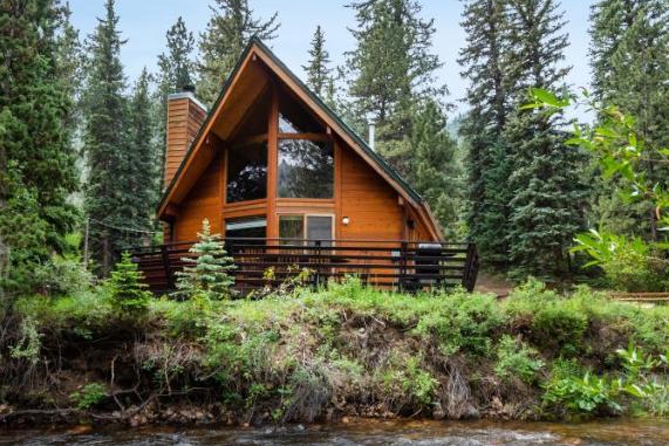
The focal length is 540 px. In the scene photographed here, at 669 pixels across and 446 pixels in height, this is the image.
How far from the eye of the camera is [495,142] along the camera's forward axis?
90.0ft

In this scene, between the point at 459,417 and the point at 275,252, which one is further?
the point at 275,252

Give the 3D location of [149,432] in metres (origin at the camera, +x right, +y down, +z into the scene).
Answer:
(-2.83, 3.18, 7.79)

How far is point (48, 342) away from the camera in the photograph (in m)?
8.61

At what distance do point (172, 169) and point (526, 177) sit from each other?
14.9 meters

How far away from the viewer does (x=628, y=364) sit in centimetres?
268

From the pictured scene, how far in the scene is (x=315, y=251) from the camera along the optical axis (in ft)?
45.0

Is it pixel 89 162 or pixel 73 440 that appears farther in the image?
pixel 89 162

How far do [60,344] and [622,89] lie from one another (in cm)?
2404

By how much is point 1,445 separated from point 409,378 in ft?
20.5

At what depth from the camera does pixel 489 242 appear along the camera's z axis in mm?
25976

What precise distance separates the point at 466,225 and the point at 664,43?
11285 millimetres

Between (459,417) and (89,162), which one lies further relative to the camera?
(89,162)

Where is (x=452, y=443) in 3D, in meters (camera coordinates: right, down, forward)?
(1.59, 3.07, 7.51)

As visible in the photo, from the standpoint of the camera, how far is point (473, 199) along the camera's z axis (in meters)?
28.1

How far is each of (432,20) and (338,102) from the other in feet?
24.8

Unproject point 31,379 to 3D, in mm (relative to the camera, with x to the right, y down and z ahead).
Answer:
(-4920, 2545, 8203)

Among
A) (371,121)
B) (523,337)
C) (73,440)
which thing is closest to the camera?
(73,440)

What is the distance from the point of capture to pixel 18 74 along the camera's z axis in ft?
36.9

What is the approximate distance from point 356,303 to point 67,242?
23.3ft

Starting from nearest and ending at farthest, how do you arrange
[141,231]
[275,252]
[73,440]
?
1. [73,440]
2. [275,252]
3. [141,231]

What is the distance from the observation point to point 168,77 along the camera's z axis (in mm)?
36073

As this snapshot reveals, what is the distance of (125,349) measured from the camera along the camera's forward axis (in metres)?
8.80
